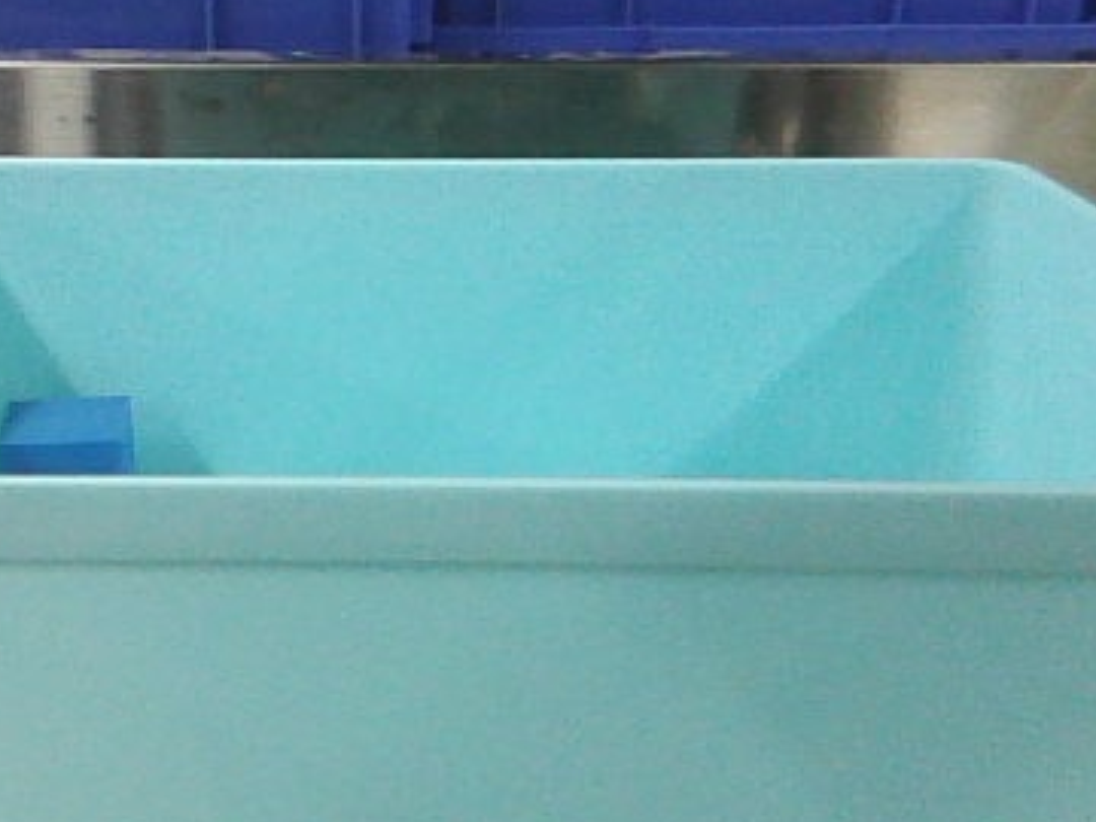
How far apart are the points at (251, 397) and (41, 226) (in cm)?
8.0
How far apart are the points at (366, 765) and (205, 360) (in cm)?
23.5
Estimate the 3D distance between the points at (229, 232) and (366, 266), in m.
0.04
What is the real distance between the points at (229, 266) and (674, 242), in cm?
13.1
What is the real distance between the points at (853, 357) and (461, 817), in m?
0.26
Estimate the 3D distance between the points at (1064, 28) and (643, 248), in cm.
45.7
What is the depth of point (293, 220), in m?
0.44
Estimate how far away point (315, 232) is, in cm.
44.3
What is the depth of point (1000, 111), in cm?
60.8
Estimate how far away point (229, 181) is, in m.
0.44
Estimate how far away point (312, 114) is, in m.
0.62
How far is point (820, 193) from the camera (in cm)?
43.4
